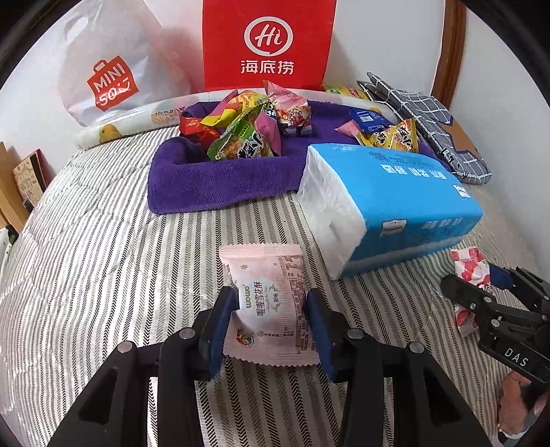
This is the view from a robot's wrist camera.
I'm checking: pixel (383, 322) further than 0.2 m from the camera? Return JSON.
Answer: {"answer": false}
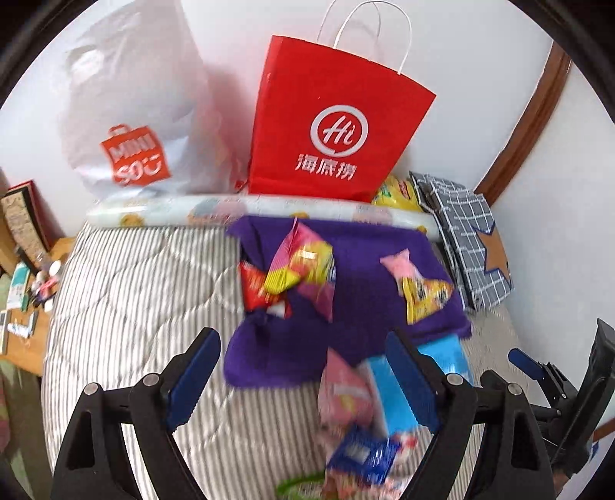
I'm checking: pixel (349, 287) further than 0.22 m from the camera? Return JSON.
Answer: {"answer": true}
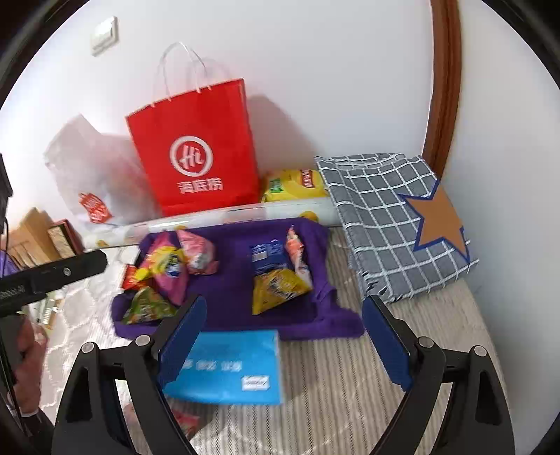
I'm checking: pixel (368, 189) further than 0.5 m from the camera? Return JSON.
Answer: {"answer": false}
